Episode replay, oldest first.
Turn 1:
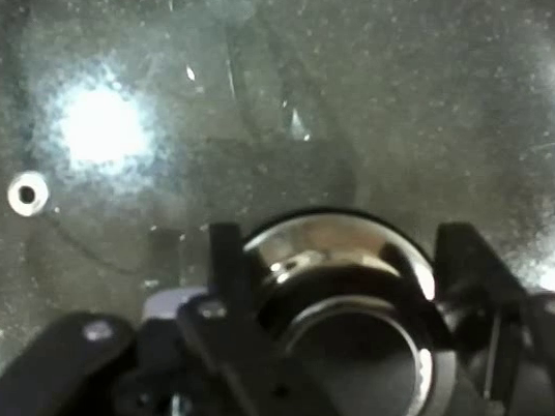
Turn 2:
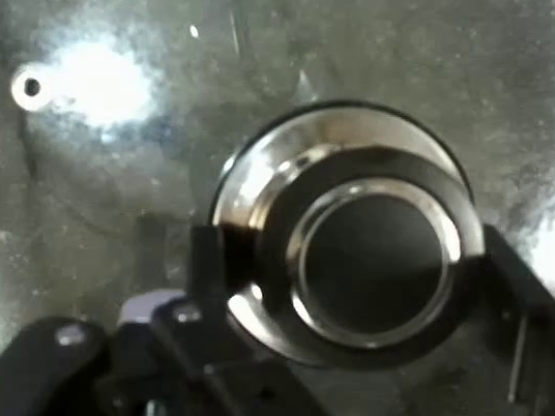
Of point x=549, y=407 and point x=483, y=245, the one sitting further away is point x=483, y=245.
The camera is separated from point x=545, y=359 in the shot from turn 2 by 126 millimeters.
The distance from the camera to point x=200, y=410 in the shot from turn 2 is 103 millimeters.
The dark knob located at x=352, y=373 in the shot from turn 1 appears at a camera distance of 169 millimeters.
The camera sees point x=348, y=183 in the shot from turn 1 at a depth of 261 millimeters.
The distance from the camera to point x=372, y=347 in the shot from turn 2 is 156 millimeters.
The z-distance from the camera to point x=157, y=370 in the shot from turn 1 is 117 millimeters.
